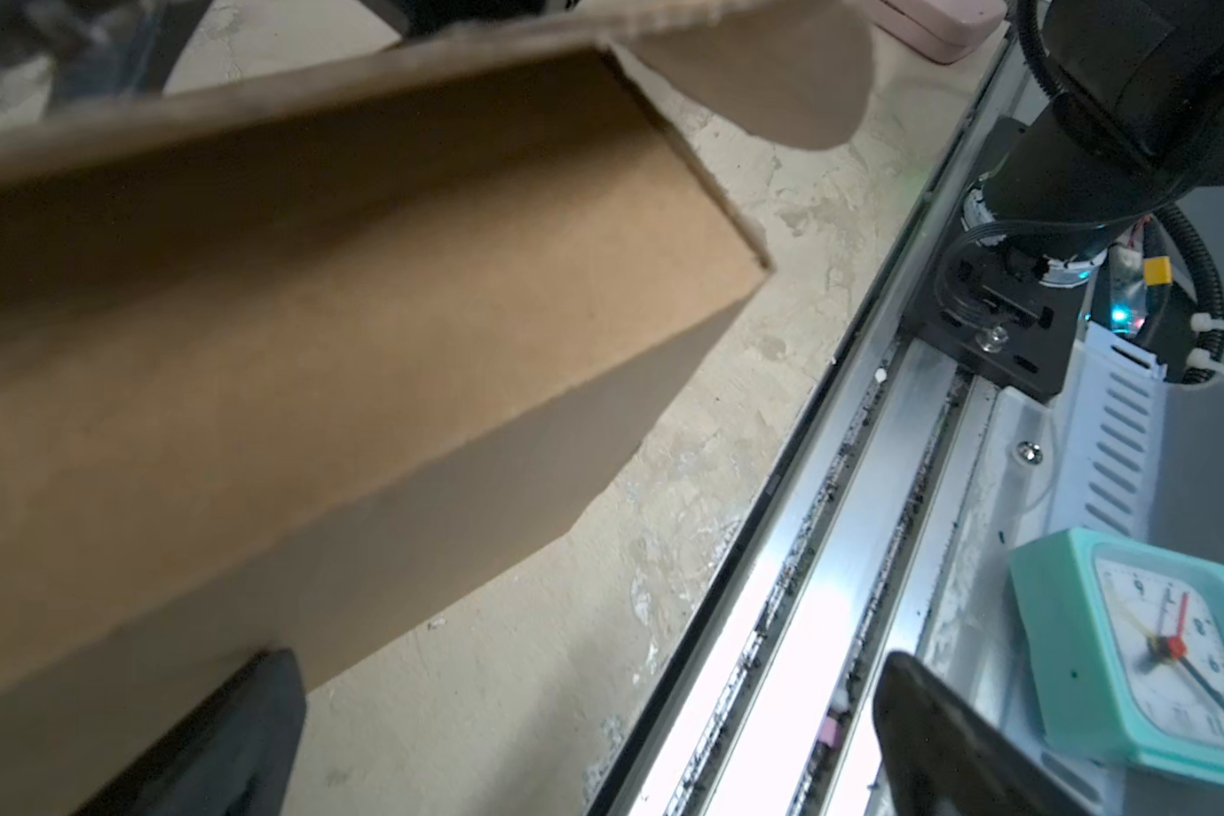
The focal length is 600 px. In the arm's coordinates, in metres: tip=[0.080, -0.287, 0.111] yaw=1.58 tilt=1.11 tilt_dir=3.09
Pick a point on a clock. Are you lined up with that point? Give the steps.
Clock: at (1150, 660)
Going straight down, the gripper lands at: (530, 750)
Gap right in the picture ≈ 0.186 m
Gap up in the picture ≈ 0.019 m
Picture right, in the arm's axes = (cos(yaw), sin(yaw)) = (cos(1.58), sin(1.58)) = (-0.009, 1.000)
Picture up, in the arm's axes = (-sin(yaw), cos(yaw)) = (-1.000, -0.009)
Move = gap right · picture right + gap up · picture up = 0.186 · (-0.009, 1.000) + 0.019 · (-1.000, -0.009) = (-0.021, 0.186) m
Goal = tip + move = (0.080, -0.287) + (-0.021, 0.186) = (0.059, -0.101) m
Length of the move = √((-0.021)² + 0.186²) = 0.187 m
Lined up (within 0.02 m)? 0.187 ≥ 0.02, so no
